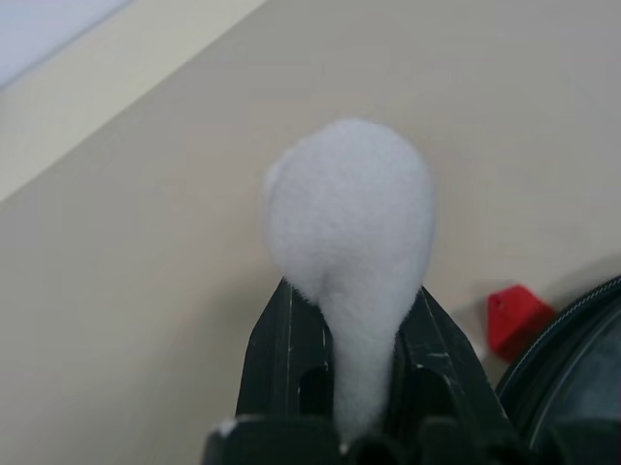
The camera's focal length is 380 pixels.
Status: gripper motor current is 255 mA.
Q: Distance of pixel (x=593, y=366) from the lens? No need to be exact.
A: 119 millimetres
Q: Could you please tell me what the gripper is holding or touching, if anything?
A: The gripper is holding a soft, fluffy white object with a rounded top.
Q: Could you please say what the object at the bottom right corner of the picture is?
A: It is a dark, rounded object with a stitched-looking edge, only partly in view.
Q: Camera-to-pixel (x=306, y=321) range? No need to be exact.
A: 65 millimetres
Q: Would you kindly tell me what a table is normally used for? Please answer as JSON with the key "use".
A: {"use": "providing a flat surface to place things on"}
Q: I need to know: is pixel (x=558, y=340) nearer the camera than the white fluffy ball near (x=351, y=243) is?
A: no
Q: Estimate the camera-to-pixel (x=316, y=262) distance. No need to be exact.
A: 66 millimetres
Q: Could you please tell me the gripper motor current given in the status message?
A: The gripper motor current is 255 mA.
